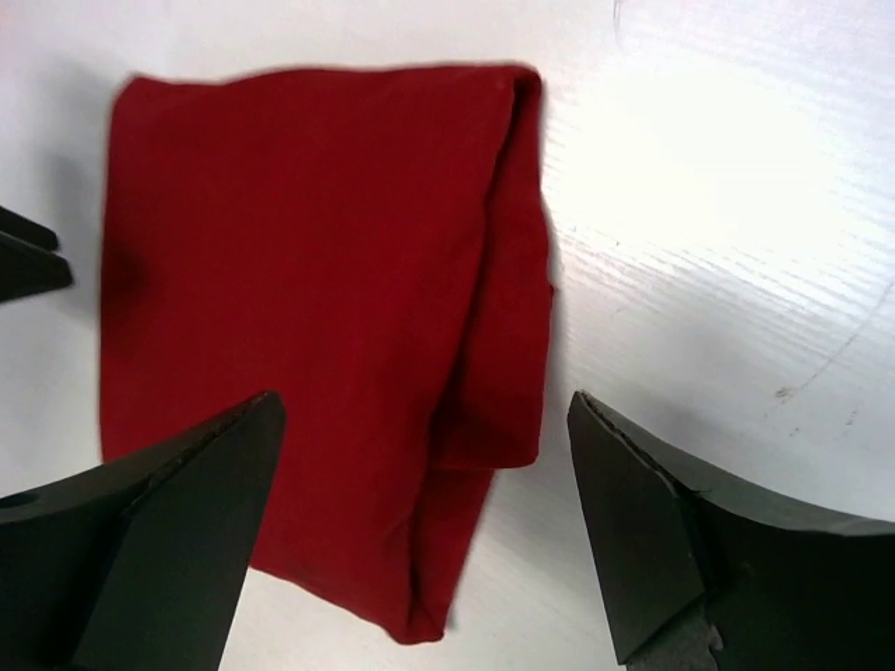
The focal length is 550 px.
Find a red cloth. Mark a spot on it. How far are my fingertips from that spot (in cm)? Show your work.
Where the fingertips would meet: pixel (424, 404), depth ~ 14.9 cm
Red cloth: pixel (327, 234), depth ~ 25.4 cm
Ahead = object depth - fingertip depth = 25.4 - 14.9 = 10.5 cm
Right of the fingertips ~ -4.9 cm
Down from the fingertips ~ -6.7 cm
Total distance = sqrt(ahead**2 + right**2 + down**2) = sqrt(10.5**2 + (-4.9)**2 + (-6.7)**2) = 13.4 cm
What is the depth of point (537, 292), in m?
0.227
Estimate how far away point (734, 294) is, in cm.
20.4
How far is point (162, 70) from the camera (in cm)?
30.8
